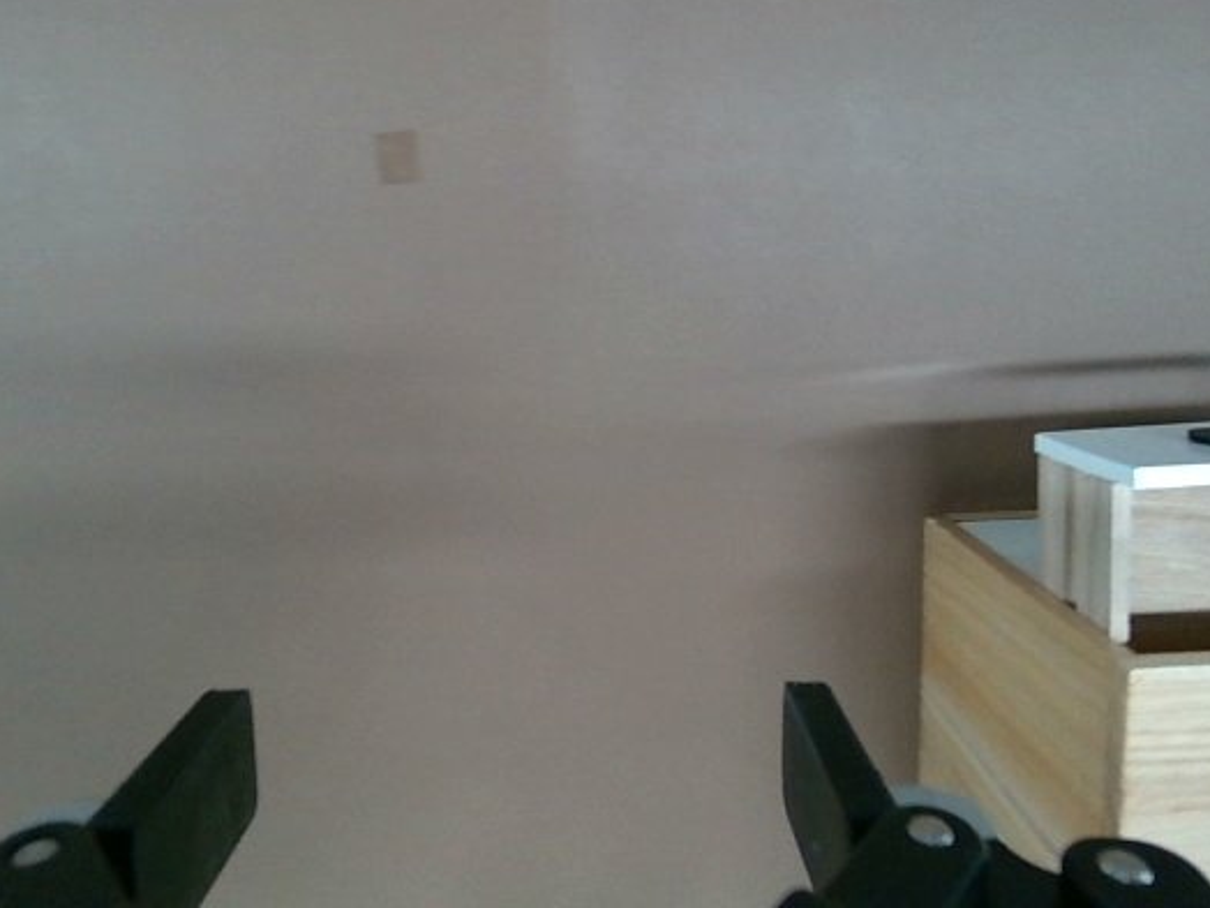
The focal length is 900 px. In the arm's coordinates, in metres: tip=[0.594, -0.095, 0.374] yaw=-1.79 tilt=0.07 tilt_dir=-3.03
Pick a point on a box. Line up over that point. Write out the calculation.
Box: pixel (1164, 735)
Where the gripper would land: (547, 370)
Error right in the picture ≈ 0.246 m
Error up in the picture ≈ -0.121 m
Picture right, in the arm's axes = (cos(yaw), sin(yaw)) = (cos(-1.79), sin(-1.79)) = (-0.217, -0.976)
Picture up, in the arm's axes = (-sin(yaw), cos(yaw)) = (0.976, -0.217)
Move = error right × picture right + error up × picture up = 0.246 × (-0.217, -0.976) + (-0.121) × (0.976, -0.217) = (-0.171, -0.214) m
New position = tip + move = (0.594, -0.095) + (-0.171, -0.214) = (0.423, -0.309) m
Distance to move = √((-0.171)² + (-0.214)²) = 0.274 m
Lined up already (within 0.02 m)? 0.274 ≥ 0.02, so no
